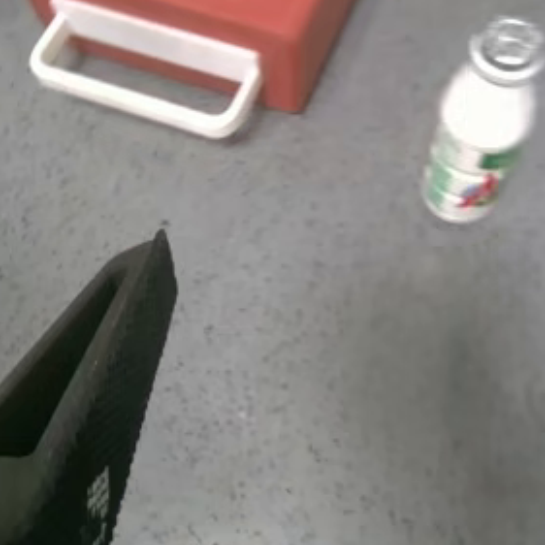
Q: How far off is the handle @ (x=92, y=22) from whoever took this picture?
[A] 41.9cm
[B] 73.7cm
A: [A]
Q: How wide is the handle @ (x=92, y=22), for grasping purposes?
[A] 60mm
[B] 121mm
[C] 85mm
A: [A]
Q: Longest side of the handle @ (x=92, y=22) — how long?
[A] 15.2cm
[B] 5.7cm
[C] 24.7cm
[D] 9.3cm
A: [A]
